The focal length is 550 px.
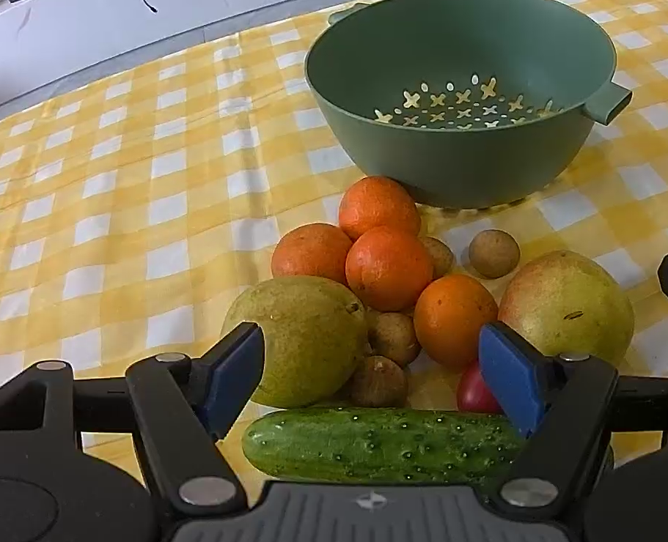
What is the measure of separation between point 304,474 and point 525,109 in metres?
0.31

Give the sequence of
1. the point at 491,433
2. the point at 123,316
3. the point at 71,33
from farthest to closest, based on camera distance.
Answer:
the point at 71,33 → the point at 123,316 → the point at 491,433

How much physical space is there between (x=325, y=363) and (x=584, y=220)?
7.21 inches

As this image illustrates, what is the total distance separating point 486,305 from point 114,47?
1.70 meters

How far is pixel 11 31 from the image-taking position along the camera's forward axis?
1420 mm

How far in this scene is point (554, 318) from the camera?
0.21m

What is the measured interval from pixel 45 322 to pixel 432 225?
262 millimetres

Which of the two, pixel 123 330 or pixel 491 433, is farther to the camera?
pixel 123 330

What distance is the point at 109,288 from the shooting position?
341 mm

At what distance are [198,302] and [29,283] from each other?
0.15m

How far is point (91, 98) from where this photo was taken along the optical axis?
535mm

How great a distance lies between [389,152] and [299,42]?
11.72 inches

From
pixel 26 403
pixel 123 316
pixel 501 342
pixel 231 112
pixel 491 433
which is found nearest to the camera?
pixel 26 403

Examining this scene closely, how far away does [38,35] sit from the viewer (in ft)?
4.79

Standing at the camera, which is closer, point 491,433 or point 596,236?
point 491,433

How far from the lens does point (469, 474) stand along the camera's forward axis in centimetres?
19.6

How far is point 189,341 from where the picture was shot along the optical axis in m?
0.30

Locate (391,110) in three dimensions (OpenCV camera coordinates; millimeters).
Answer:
(43, -122, 405)

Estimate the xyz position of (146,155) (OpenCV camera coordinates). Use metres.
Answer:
(-0.161, -0.094, 0.439)

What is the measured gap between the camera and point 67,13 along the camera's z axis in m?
1.44

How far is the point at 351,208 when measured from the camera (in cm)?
29.8

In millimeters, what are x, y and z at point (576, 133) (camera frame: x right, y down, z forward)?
(131, -72, 268)

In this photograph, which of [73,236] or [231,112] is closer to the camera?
[73,236]
